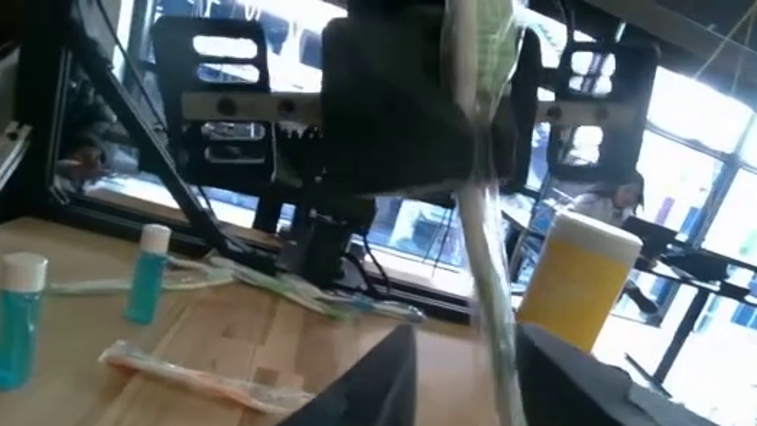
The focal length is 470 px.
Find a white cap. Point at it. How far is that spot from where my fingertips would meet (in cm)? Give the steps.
Where the fingertips would meet: pixel (473, 338), depth ≈ 10.9 cm
White cap: pixel (22, 279), depth ≈ 29.9 cm
Forward = object depth − fingertip depth = 29.9 − 10.9 = 19.0 cm
Right of the fingertips ≈ -27.4 cm
Down from the fingertips ≈ -0.5 cm
Straight-line distance = √(forward² + right² + down²) = √(19.0² + (-27.4)² + (-0.5)²) = 33.3 cm
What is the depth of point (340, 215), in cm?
62.1
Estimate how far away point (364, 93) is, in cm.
14.7
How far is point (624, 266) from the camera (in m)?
0.529
